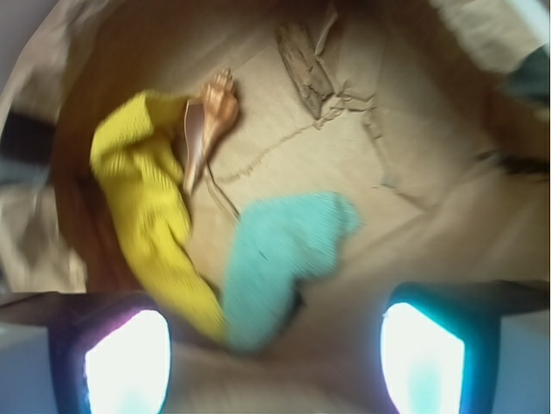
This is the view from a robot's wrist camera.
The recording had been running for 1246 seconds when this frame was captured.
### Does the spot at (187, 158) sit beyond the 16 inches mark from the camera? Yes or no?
no

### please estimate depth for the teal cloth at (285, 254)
7.0 inches

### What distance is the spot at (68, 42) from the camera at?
5.0 inches

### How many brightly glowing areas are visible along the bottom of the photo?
Two glowing areas

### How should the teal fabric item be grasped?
Pinch a raised fold gently

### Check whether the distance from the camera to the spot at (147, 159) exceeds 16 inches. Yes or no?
no

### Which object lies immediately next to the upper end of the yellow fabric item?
A brown spiral seashell lies next to it.

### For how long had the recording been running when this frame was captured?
The recording had been running for 1246 seconds.

